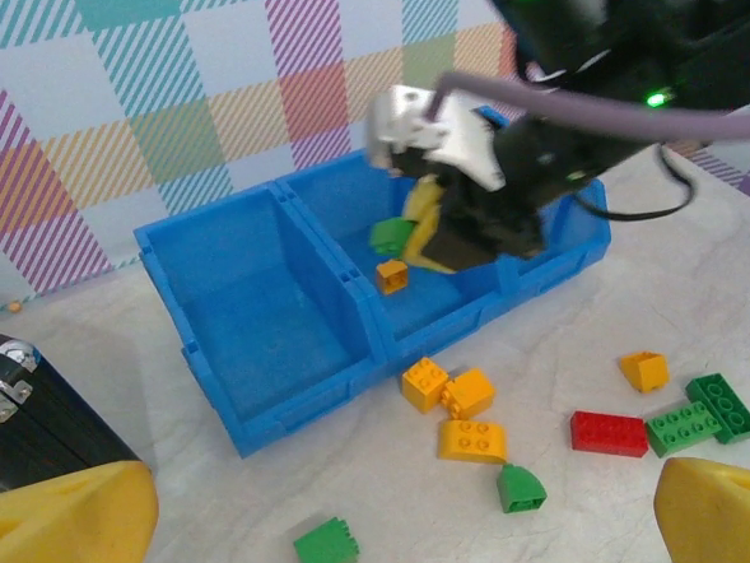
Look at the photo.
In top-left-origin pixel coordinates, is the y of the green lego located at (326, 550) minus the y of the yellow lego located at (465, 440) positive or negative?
Positive
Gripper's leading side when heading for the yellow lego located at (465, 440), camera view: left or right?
Right
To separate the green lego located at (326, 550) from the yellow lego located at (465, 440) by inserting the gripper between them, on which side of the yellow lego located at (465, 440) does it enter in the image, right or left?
Left
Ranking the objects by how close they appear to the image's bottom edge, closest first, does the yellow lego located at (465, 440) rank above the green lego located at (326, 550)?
No
